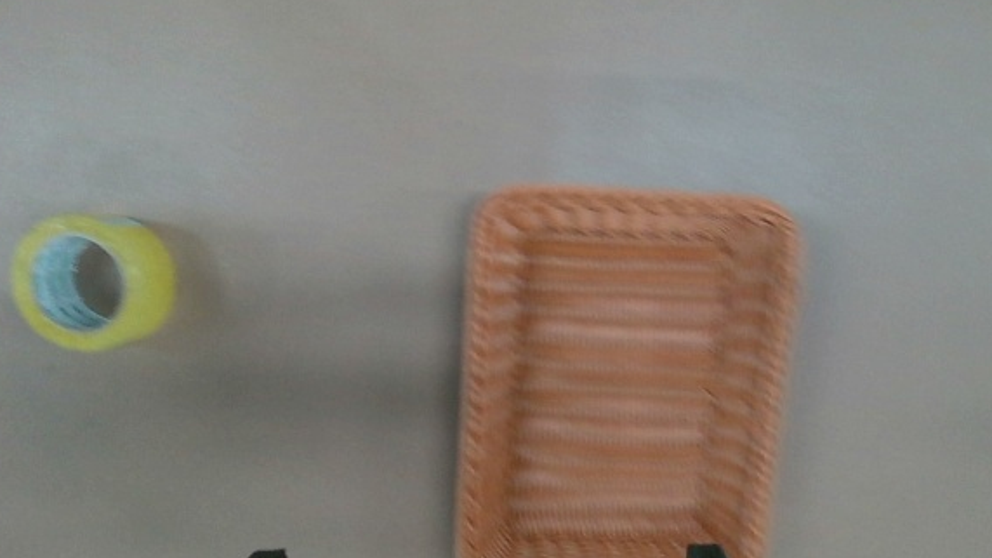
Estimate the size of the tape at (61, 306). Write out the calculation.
Real span ≈ 10.8 cm
Edge pixels: (94, 216), (94, 350)
Span in the image = 350 − 216 = 134 px
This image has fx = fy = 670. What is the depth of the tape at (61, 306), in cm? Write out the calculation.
Distance from the camera = focal length × real span / span in the image = 670 × 10.8 / 134 = 54.0 cm
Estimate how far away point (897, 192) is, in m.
0.55
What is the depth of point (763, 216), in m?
0.50
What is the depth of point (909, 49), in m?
0.53
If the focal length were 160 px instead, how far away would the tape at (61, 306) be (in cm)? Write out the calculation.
Distance from the camera = focal length × real span / span in the image = 160 × 10.8 / 134 = 12.9 cm
